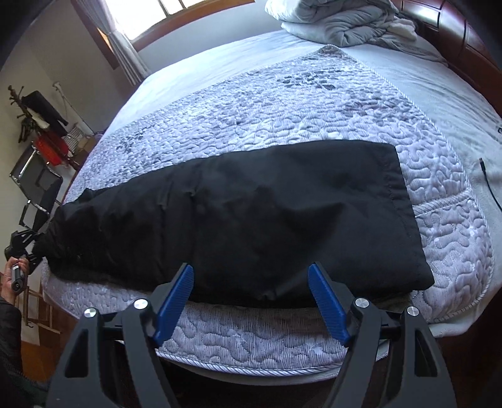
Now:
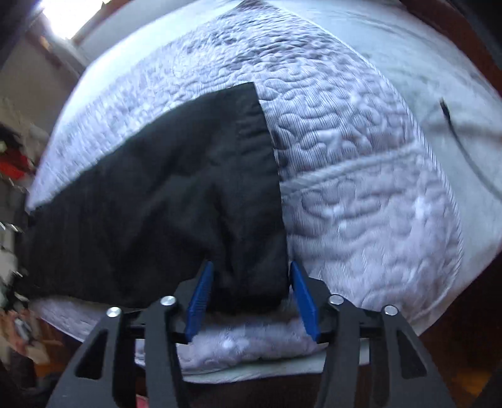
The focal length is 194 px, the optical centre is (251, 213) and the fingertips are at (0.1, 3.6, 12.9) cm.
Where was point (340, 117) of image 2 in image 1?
[430, 171]
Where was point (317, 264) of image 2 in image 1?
[429, 261]
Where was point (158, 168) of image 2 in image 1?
[327, 180]
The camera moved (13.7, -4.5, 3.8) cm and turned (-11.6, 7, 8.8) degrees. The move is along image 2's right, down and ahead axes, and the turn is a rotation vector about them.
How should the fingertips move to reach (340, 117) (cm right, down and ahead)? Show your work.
Match in image 1: (430, 171)
Lens distortion: too large to triangulate
Depth by eye ≈ 15.8 cm
Right of the camera ≈ 8.8 cm
Down from the camera ≈ -9.4 cm
From the fingertips = (right, down, depth) - fingertips = (8.8, -9.4, 15.8) - (0.1, 3.6, 12.9) = (8.7, -13.0, 2.9) cm
If I closed now, would that point be between the fingertips? no
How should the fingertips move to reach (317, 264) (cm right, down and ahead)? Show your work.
Match in image 1: (429, 261)
Lens distortion: too large to triangulate
Depth by eye ≈ 13.5 cm
Right of the camera ≈ 5.0 cm
Down from the camera ≈ 3.8 cm
From the fingertips = (right, down, depth) - fingertips = (5.0, 3.8, 13.5) - (0.1, 3.6, 12.9) = (4.9, 0.2, 0.6) cm
If I closed now, would that point be between the fingertips? maybe
